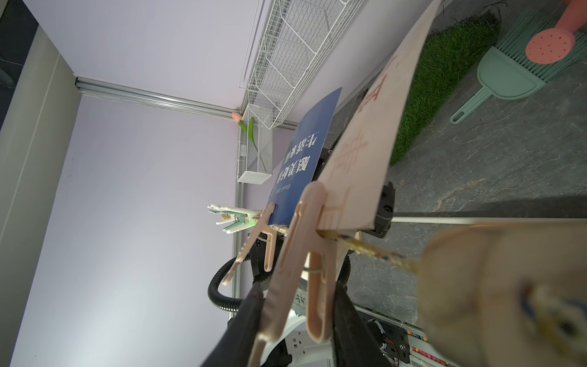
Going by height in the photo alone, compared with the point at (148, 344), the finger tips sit higher.
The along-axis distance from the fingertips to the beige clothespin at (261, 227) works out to 9 centimetres.
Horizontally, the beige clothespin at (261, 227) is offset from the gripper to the left.
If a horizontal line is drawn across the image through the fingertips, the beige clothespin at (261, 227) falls above it.
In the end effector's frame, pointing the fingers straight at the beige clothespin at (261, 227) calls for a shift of 3 centimetres to the left and 4 centimetres down.
